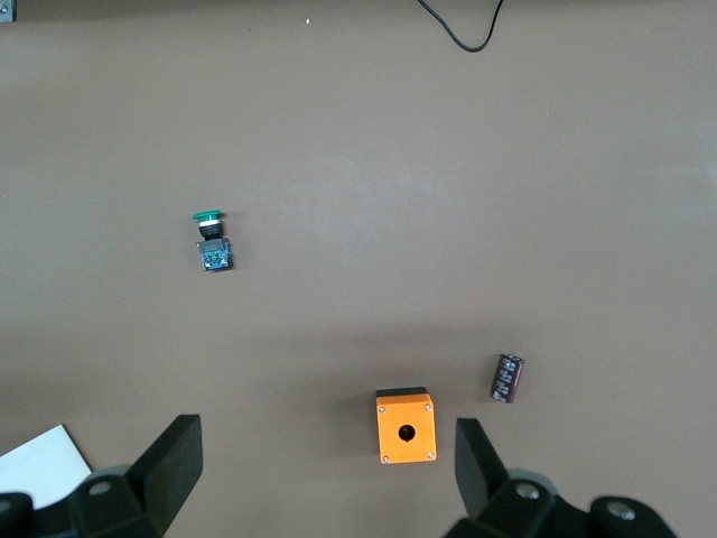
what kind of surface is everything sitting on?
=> A plain, smooth grey-beige surface.
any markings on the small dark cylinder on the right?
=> White printed text
Please estimate how far pixel (452, 31) lies from pixel (226, 283). Give it in inches. Leave out the unit.
=> 18.3
Give me the range from the camera to pixel (452, 31). Give it in inches. Leave out the unit.
=> 23.2
Checking: how far is the table at pixel (325, 476) from my camera right now (inches)? Leave out the unit.
=> 24.4
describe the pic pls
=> A wrist camera view of a plain surface with an orange box, a dark cylindrical part, a green-topped switch-like part, a white flat object and a black cable, with black gripper fingers at the bottom.
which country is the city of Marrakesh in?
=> Morocco
